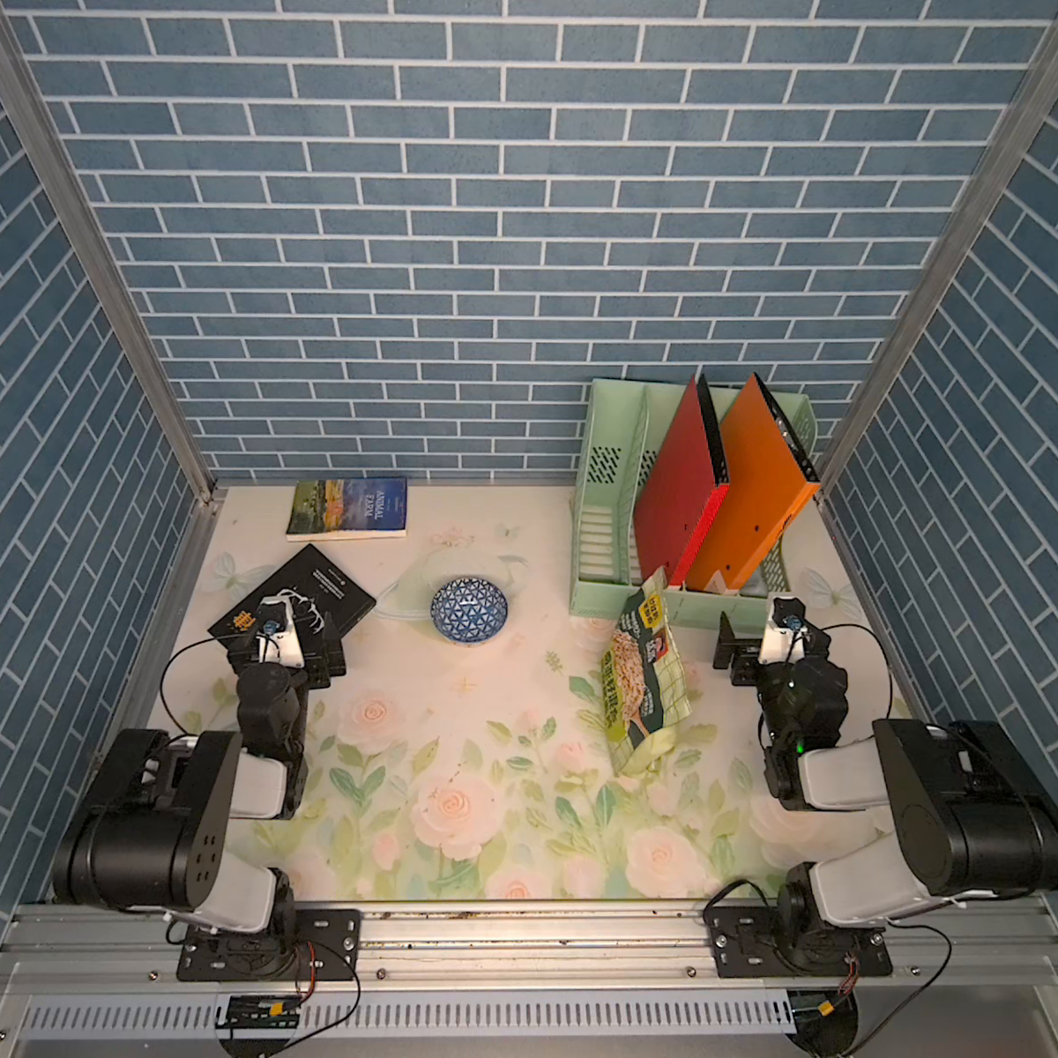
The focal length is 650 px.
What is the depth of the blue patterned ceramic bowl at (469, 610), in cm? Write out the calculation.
Endpoints: (469, 576), (469, 645)
Actual size ~ 10.9 cm
Size in the image = 645 - 576 = 69 px
Depth = focal length * actual size / size in the image = 650 * 10.9 / 69 = 102.7 cm
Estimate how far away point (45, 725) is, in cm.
82.5
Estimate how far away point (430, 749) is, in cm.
90.2
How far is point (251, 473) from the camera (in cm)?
125.8
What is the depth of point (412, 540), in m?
1.151
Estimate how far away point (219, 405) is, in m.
1.132
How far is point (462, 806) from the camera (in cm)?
85.5
